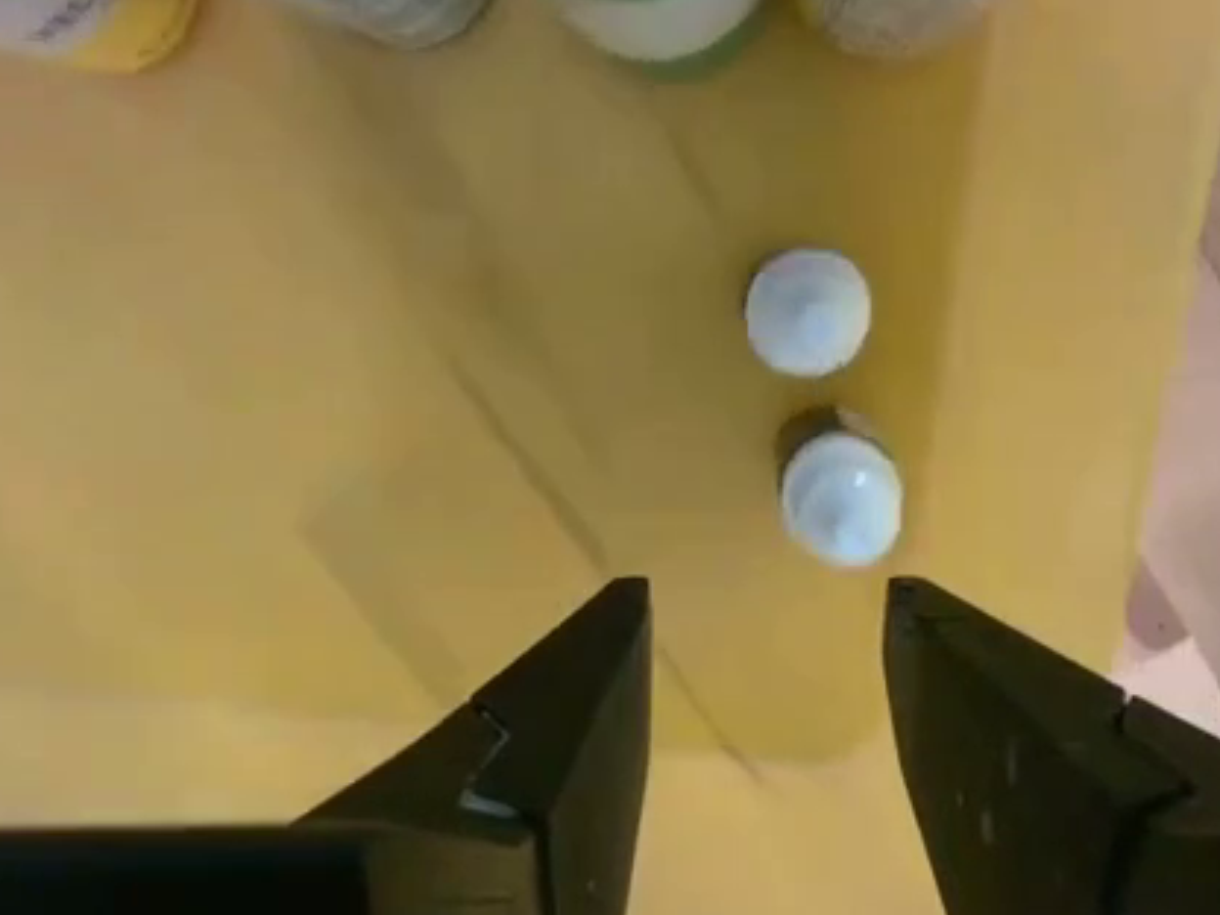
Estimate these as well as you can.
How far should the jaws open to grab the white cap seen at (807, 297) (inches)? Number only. 0.7
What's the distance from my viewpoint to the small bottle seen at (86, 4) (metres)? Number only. 0.133
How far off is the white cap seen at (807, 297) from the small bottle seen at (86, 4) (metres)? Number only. 0.110
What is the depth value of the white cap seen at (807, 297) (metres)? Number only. 0.123
